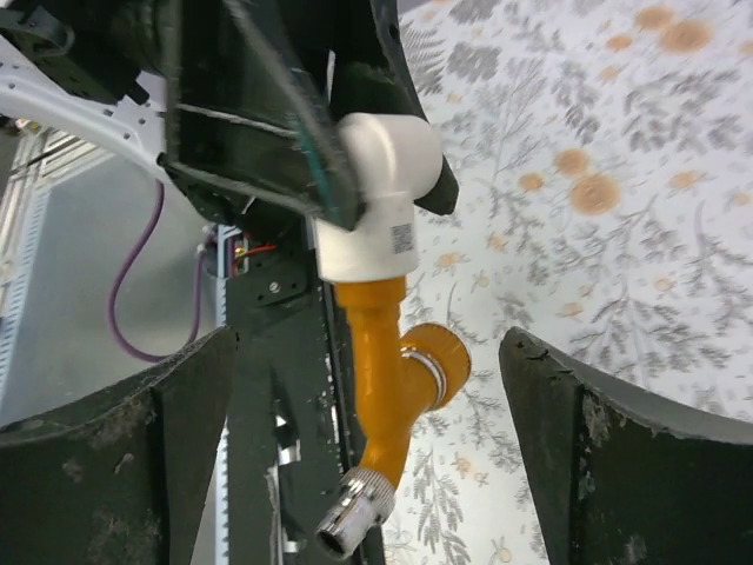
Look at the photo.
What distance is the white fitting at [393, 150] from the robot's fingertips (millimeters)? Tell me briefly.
The separation between the fingertips and the white fitting at [393, 150] measures 63 millimeters.
